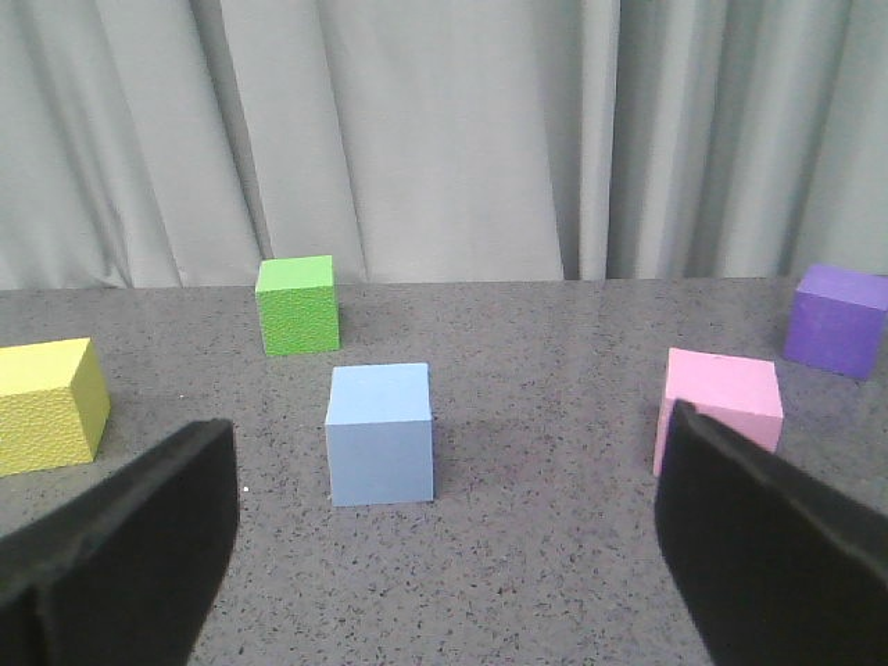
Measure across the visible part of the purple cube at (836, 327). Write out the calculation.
Actual span ≈ 8.0 cm
Endpoints: (827, 370), (849, 271)
Apparent span = √((849 - 827)² + (370 - 271)²) = 101 px
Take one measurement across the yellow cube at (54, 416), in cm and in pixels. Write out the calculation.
Actual span ≈ 8.3 cm
Endpoints: (54, 342), (54, 466)
Apparent span = 466 - 342 = 124 px
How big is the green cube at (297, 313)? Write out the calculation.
Actual span ≈ 7.9 cm
Endpoints: (292, 259), (301, 351)
Apparent span = √((301 - 292)² + (351 - 259)²) = 92 px
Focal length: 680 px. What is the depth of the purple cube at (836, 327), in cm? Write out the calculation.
Distance from the camera = focal length · actual span / apparent span = 680 · 8.0 / 101 = 53.9 cm
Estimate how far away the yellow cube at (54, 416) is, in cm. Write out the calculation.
Distance from the camera = focal length · actual span / apparent span = 680 · 8.3 / 124 = 45.5 cm
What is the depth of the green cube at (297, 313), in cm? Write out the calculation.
Distance from the camera = focal length · actual span / apparent span = 680 · 7.9 / 92 = 58.4 cm
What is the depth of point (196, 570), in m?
0.09
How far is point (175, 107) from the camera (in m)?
0.60
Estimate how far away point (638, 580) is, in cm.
35.4
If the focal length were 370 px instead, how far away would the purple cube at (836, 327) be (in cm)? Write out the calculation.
Distance from the camera = focal length · actual span / apparent span = 370 · 8.0 / 101 = 29.3 cm
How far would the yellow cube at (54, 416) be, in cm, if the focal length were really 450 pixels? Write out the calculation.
Distance from the camera = focal length · actual span / apparent span = 450 · 8.3 / 124 = 30.1 cm
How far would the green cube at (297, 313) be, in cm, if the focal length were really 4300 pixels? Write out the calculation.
Distance from the camera = focal length · actual span / apparent span = 4300 · 7.9 / 92 = 369.2 cm
